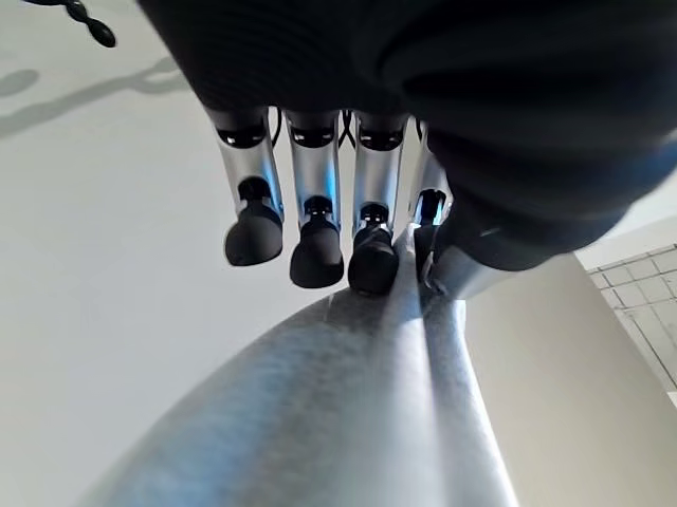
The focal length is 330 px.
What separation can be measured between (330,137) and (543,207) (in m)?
0.083

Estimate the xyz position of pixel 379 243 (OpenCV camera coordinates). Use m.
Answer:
(0.013, -0.011, 0.126)

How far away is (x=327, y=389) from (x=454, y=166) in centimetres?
6.8

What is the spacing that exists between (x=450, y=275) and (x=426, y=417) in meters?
0.042

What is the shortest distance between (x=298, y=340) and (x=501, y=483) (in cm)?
7.0

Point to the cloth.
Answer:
[349, 412]

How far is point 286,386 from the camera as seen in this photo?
0.100 metres

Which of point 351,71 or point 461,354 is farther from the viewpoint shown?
point 461,354

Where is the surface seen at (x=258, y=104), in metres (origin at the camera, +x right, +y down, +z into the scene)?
(-0.020, -0.038, 0.075)

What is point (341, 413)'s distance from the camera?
0.089 metres

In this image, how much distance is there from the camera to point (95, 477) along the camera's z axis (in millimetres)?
254

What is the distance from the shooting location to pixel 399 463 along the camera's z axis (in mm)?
78

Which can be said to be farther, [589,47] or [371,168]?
[371,168]

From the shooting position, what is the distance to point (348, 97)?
70 mm

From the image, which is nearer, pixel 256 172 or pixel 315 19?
pixel 315 19

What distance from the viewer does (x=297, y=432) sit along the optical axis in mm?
87

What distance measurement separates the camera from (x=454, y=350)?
109mm

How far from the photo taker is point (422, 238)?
0.423ft
